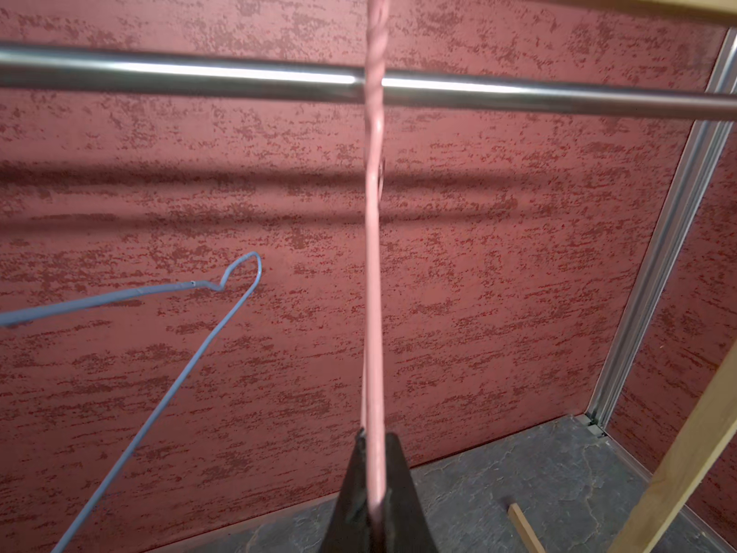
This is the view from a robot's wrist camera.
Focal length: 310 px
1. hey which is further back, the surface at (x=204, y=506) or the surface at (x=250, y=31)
The surface at (x=204, y=506).
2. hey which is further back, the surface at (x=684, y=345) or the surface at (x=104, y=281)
The surface at (x=684, y=345).
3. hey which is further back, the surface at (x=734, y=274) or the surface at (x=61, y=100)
The surface at (x=734, y=274).
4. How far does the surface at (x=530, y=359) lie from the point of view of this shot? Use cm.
57.4 cm.
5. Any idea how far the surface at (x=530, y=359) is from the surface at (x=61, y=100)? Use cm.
69.7 cm.
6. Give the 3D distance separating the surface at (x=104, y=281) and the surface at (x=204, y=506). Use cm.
36.2 cm.
